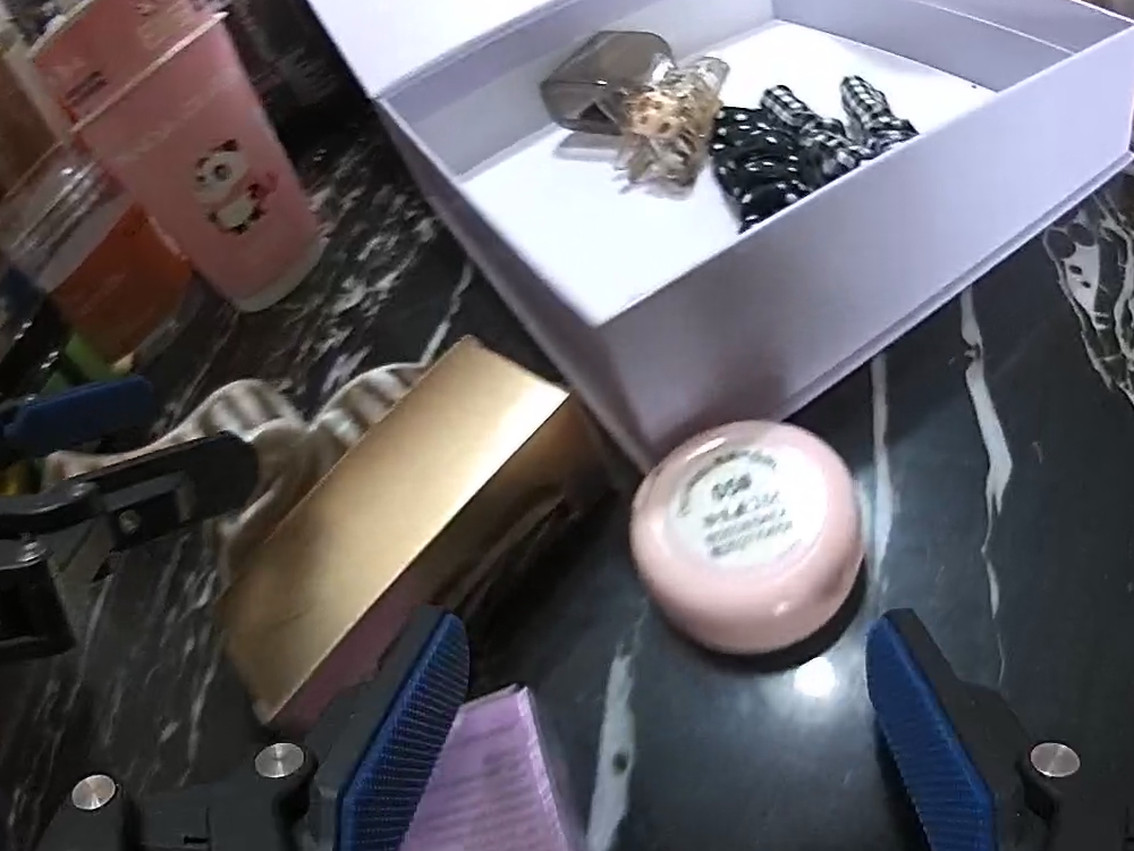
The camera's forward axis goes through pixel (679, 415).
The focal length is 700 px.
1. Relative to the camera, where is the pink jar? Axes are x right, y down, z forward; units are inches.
0.6, 0.8, 5.5
